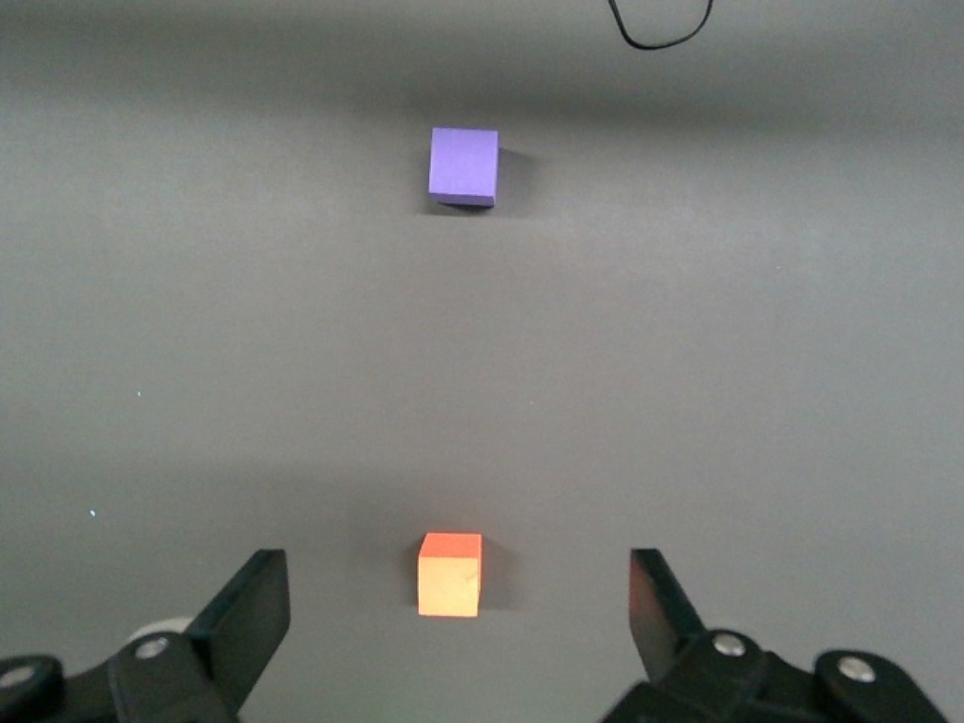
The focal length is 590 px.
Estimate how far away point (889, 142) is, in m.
0.571
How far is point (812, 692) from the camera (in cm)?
9.8
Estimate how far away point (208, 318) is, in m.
0.620
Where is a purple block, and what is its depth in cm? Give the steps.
Position in the image: (463, 169)
Edges: (461, 203), (465, 129)
Span in pixels = sqrt((465 - 461)**2 + (203 - 129)**2) = 74 px
True span ~ 6.5 cm
Distance from the camera = focal length * true span / span in pixels = 590 * 6.5 / 74 = 51.8 cm
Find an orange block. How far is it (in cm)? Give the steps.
Position in the image: (449, 556)
Edges: (449, 533), (449, 615)
Span in pixels = 615 - 533 = 82 px
True span ~ 8.1 cm
Distance from the camera = focal length * true span / span in pixels = 590 * 8.1 / 82 = 58.3 cm
